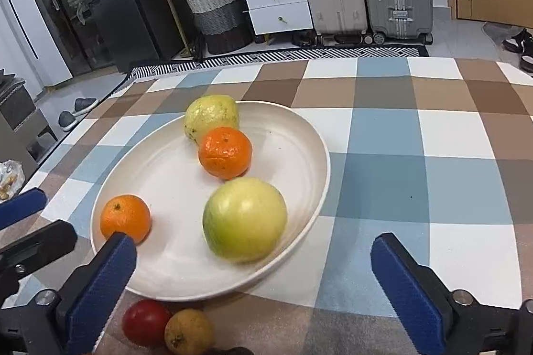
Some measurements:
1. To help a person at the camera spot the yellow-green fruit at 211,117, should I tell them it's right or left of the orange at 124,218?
right
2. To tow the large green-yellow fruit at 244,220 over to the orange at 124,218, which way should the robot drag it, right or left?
left
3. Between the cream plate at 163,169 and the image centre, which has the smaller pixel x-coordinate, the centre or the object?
the object
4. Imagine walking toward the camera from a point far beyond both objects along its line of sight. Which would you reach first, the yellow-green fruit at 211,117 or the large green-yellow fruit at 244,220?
the yellow-green fruit
